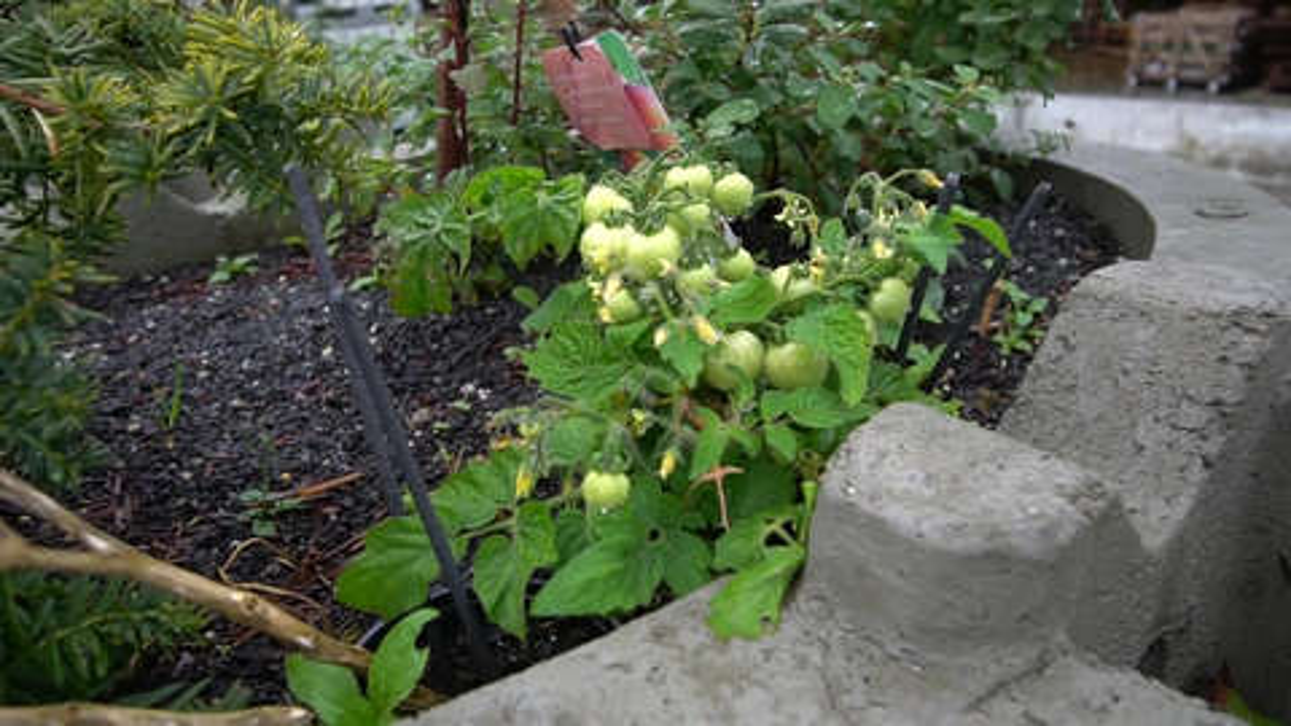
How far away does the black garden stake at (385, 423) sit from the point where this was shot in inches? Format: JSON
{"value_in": 33.5}

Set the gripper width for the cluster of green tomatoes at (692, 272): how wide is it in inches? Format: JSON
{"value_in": 6.8}

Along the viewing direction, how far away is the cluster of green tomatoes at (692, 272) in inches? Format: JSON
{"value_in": 36.5}

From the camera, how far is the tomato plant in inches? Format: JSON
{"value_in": 35.6}

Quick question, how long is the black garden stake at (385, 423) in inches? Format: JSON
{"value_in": 10.7}

